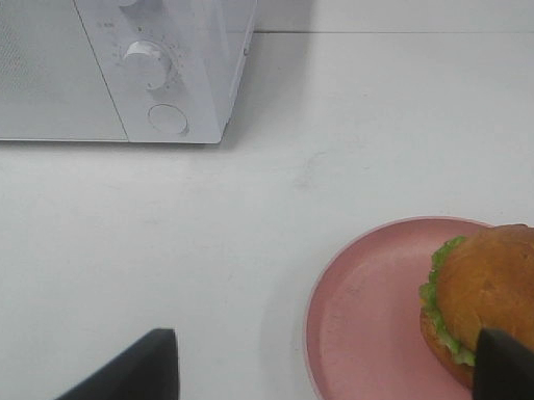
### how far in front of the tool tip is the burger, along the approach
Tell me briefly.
0.161 metres forward.

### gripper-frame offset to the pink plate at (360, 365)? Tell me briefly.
Roughly 0.028 metres right, 0.151 metres down and 0.210 metres forward.

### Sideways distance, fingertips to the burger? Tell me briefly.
0.113 metres right, approximately.

